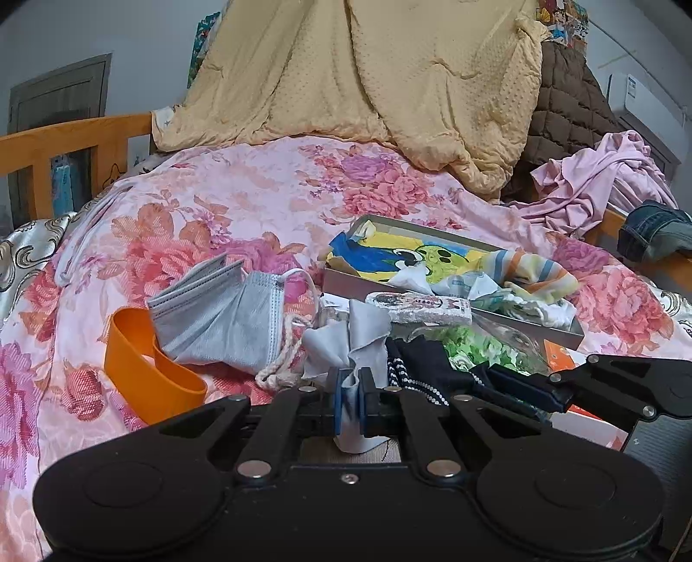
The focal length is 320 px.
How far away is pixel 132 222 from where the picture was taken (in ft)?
0.929

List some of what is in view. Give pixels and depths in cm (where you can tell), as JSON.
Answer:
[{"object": "orange cup", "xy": [143, 372], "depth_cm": 15.7}, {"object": "pink floral bedspread", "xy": [242, 195]}, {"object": "striped sock", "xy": [536, 273], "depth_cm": 39.7}, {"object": "navy cloth", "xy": [424, 363], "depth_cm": 20.2}, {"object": "yellow quilt", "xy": [368, 87], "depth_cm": 87.7}, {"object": "pale grey-white cloth", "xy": [346, 342]}]

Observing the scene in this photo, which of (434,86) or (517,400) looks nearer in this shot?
(517,400)

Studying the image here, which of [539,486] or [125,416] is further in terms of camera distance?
[125,416]

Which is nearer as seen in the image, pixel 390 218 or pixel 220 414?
pixel 220 414

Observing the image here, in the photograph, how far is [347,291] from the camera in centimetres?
38.5

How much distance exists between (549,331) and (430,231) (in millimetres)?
305

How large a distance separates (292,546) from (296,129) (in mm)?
925

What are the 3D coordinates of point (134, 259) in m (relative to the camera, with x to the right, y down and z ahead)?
(-0.205, -0.037, 0.256)

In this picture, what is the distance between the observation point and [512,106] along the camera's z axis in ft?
2.469

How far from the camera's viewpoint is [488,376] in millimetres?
188

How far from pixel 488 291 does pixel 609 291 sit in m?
0.252

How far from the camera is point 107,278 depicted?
0.722 feet

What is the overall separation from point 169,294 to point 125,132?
2.021ft

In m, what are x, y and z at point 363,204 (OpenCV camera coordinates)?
(0.027, -0.205, 0.686)

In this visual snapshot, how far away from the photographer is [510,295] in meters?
0.392

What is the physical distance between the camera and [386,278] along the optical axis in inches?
18.00

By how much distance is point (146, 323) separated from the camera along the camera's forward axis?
0.661 feet
